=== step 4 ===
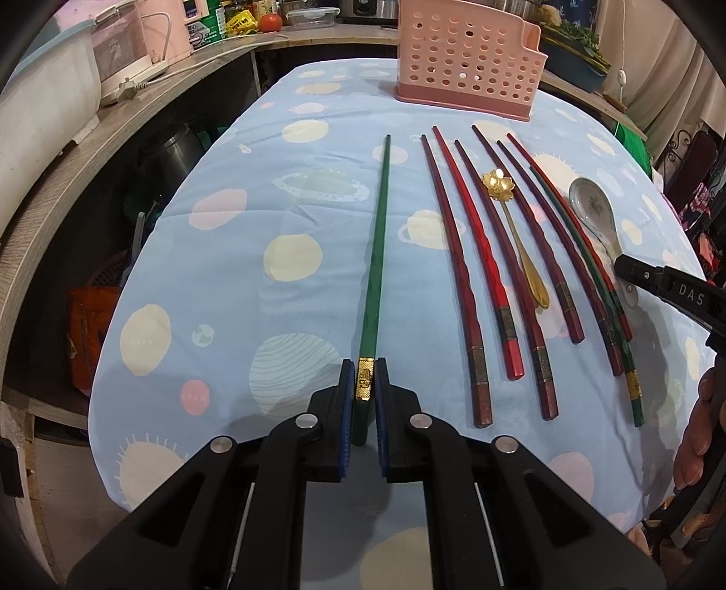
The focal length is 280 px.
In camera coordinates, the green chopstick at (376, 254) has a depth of 15.9 centimetres.
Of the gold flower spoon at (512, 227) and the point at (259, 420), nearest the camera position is the point at (259, 420).
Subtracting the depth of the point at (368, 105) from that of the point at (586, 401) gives -15.0 centimetres.
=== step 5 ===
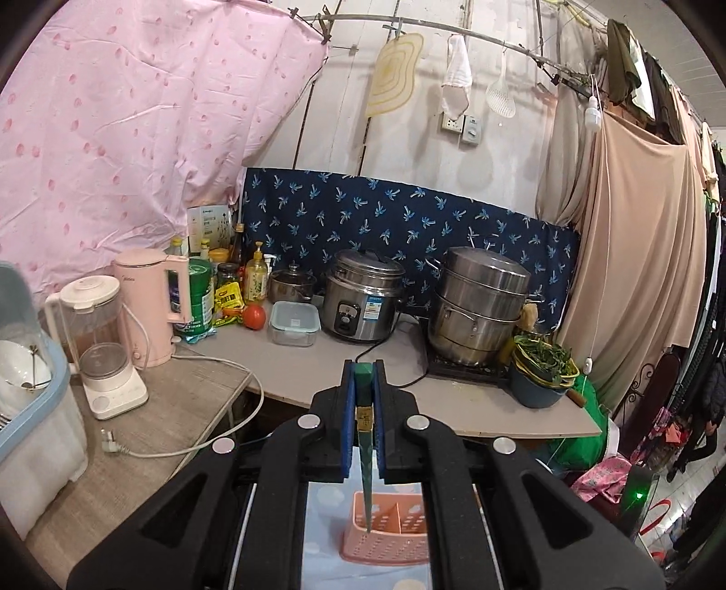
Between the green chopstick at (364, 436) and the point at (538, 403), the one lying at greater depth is the point at (538, 403).
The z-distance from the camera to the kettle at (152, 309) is 47.0 centimetres.
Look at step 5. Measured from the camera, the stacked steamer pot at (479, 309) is 71.0 centimetres away.
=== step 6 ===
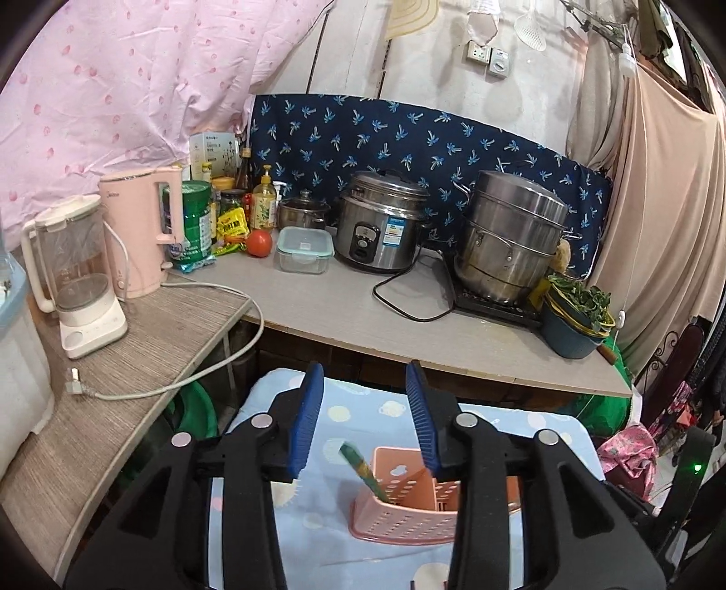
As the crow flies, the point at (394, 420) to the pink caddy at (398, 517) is 23.0 centimetres.
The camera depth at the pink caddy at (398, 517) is 18.6 centimetres.
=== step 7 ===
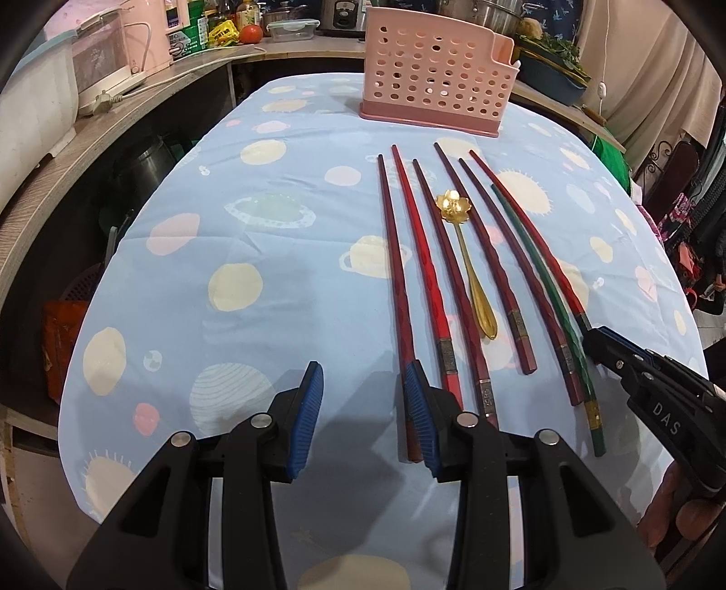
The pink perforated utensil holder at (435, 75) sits 23.2 centimetres from the camera.
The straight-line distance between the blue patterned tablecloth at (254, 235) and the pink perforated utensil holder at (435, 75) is 26.1 centimetres.
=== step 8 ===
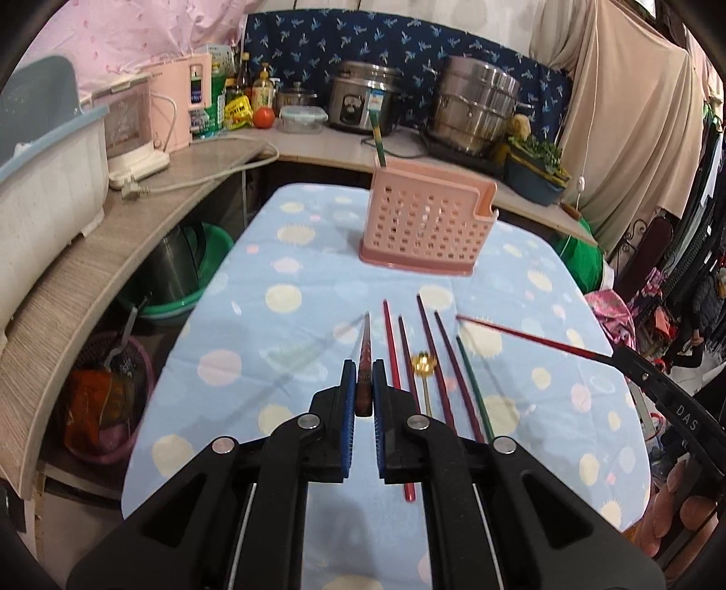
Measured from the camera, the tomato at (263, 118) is 73.3 centimetres away.
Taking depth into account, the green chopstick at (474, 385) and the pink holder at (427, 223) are 21.5 centimetres apart.
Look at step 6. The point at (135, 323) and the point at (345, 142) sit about 85.0 centimetres from each other.
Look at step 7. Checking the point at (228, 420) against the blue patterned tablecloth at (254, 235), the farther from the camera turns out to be the blue patterned tablecloth at (254, 235).
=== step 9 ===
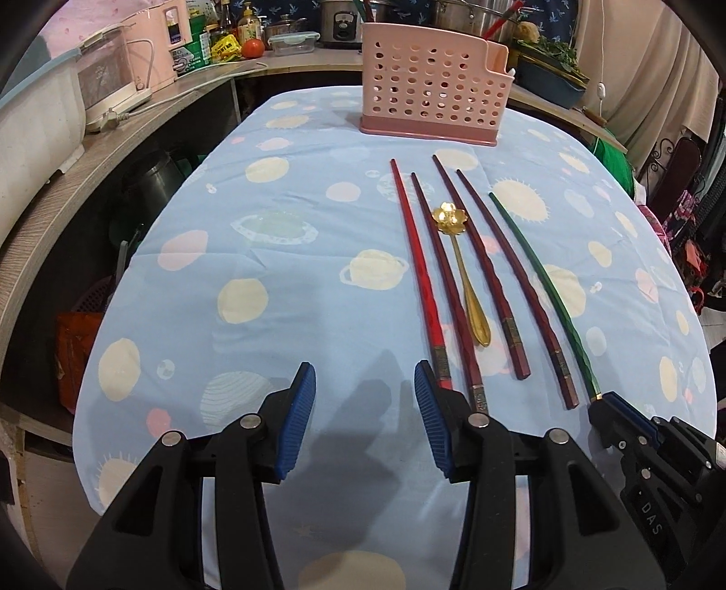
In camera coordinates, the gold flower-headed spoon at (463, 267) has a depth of 18.6 centimetres.
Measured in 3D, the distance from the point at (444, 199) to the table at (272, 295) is 16.5 centimetres.
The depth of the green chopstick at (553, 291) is 17.5 centimetres.
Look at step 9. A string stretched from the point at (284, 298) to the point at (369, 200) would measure 11.1 centimetres.
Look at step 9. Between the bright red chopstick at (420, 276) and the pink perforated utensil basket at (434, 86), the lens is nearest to the bright red chopstick.
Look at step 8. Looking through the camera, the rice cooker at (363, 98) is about 72.9 centimetres away.
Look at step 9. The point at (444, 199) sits 22.8 centimetres from the camera.
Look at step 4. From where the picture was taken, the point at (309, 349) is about 13.2 centimetres away.
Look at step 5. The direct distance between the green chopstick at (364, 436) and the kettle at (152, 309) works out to 57.6 centimetres.
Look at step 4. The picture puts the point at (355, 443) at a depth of 11.1 centimetres.
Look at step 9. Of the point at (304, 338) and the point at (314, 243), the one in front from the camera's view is the point at (304, 338).
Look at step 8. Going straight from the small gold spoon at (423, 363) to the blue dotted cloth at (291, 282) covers 19.4 centimetres.
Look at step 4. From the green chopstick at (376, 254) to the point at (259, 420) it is 10.8 centimetres.
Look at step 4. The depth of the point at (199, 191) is 19.2 centimetres.
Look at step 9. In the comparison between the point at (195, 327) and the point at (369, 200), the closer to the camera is the point at (195, 327).
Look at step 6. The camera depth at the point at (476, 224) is 64.6 centimetres.
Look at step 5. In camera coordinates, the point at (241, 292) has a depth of 93.6 centimetres.
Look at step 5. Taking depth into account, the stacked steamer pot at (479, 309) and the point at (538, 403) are 35.5 centimetres apart.
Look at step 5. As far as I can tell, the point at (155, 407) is 39.1 centimetres from the camera.
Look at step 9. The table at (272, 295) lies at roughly 16.9 centimetres from the camera.
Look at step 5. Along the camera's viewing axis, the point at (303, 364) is 72.0 centimetres out.
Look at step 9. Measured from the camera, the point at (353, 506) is 10.5 centimetres away.
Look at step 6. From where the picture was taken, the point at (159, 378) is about 29.7 centimetres away.
